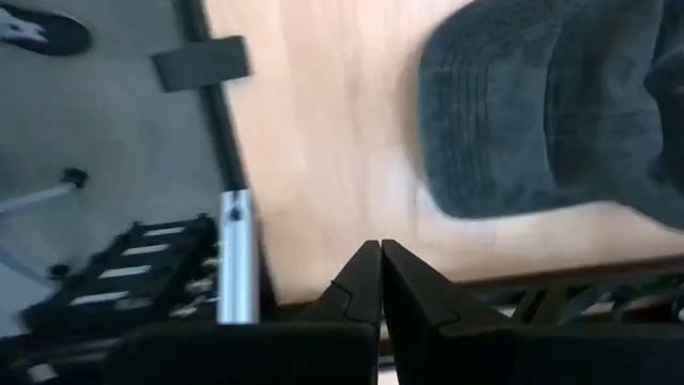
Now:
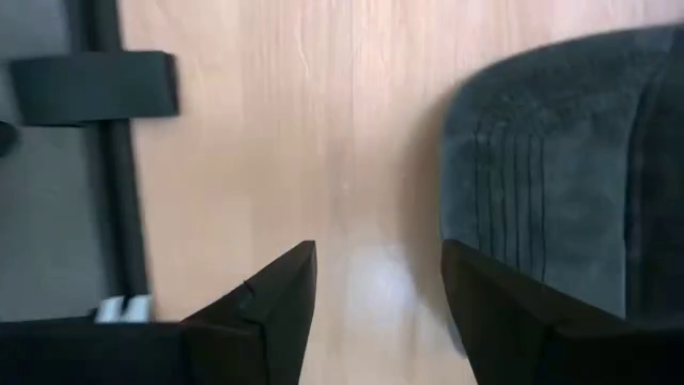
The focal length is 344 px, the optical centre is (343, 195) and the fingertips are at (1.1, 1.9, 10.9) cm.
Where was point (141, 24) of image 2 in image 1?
[221, 19]
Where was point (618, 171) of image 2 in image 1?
[540, 83]
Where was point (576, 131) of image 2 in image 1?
[512, 57]
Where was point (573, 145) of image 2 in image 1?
[509, 68]
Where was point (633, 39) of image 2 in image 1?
out of view
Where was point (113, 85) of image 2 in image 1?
[210, 62]
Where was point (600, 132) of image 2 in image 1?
[529, 56]
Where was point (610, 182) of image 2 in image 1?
[534, 92]
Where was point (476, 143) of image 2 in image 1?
[441, 74]
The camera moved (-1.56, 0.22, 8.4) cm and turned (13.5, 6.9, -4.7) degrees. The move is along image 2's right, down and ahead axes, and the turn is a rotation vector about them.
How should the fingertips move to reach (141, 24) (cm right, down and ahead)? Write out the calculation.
Match in image 1: (221, 19)
Lens distortion: small
With the camera's turn undone = (221, 19) rotated by (-13.5, -6.9, 4.7) degrees = (197, 96)
Disparity in y = 96 − 24 = 72 px
Pixels from centre = 96 − 195 = -99 px
Depth = (focal length × move down − pixels from centre × move ahead) ÷ disparity = (344 × 0.22 − (-99) × 8.4) ÷ 72 = (75.68 − (-831.6)) ÷ 72 = 907.28 ÷ 72 = 12.6 cm
Right of the camera ≈ -7.5 cm
Down from the camera ≈ -6.4 cm
From the fingertips = (right, down, depth) − fingertips = (-7.5, -6.4, 12.6) − (1.1, 1.9, 10.9) = (-8.6, -8.3, 1.7) cm
Between the fingers? no
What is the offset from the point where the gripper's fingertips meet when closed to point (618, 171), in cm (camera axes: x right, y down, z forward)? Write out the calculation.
Match in image 1: (540, 83)
Lens distortion: small
With the camera's turn undone = (540, 83) rotated by (-13.5, -6.9, 4.7) degrees = (486, 185)
Disparity in x = 486 − 618 = -132 px
Pixels from centre = 486 − 343 = 143 px
Depth = (focal length × move right − pixels from centre × move ahead) ÷ disparity = (344 × (-1.56) − 143 × 8.4) ÷ (-132) = (-536.64 − 1201.2) ÷ (-132) = -1737.84 ÷ (-132) = 13.2 cm
Right of the camera ≈ 10.8 cm
Down from the camera ≈ -1.0 cm
From the fingertips = (right, down, depth) − fingertips = (10.8, -1.0, 13.2) − (1.1, 1.9, 10.9) = (9.7, -2.9, 2.3) cm
Between the fingers? no
